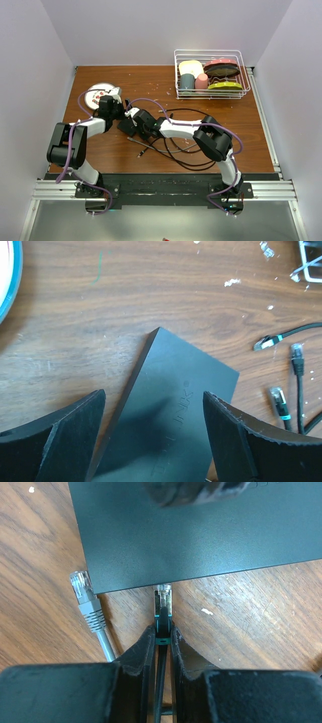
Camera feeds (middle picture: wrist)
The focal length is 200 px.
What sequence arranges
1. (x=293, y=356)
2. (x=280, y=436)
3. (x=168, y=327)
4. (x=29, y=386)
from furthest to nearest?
(x=293, y=356) → (x=168, y=327) → (x=29, y=386) → (x=280, y=436)

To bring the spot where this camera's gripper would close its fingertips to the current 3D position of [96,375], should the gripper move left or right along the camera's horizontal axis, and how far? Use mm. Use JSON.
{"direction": "left", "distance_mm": 52}

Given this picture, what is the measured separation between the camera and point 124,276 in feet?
0.623

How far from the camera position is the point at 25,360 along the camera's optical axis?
0.503 ft

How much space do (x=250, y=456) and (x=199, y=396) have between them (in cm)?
11.2

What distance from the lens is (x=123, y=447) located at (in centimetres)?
15.3

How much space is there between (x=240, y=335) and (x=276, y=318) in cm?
7.4

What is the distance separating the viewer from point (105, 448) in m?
0.148

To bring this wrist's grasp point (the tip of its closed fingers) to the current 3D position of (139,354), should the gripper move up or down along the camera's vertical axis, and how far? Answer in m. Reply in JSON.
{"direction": "up", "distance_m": 0.032}

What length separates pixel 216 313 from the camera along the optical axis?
229 millimetres

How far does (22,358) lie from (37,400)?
35 mm

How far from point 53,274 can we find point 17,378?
91 millimetres

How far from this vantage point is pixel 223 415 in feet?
0.328

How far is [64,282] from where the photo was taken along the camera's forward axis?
16.8 centimetres

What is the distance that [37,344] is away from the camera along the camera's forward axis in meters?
0.157

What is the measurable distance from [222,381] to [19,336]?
181mm

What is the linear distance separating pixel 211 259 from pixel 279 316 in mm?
126

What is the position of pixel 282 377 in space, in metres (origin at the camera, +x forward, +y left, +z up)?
(0.266, -0.162, -0.020)

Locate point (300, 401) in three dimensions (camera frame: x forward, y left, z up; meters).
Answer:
(0.260, -0.183, -0.051)

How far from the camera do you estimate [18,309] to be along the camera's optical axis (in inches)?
6.06

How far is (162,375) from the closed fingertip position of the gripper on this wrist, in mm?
27

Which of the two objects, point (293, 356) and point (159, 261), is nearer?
point (159, 261)

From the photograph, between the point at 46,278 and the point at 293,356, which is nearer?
the point at 46,278

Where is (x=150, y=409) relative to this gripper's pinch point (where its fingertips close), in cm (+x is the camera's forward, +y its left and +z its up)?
(1.6, 0.4, -1.4)

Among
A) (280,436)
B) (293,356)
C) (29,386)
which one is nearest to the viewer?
(280,436)

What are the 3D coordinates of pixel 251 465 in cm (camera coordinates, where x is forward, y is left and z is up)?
(7.0, -3.2, -3.7)

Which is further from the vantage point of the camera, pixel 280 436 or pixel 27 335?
pixel 27 335
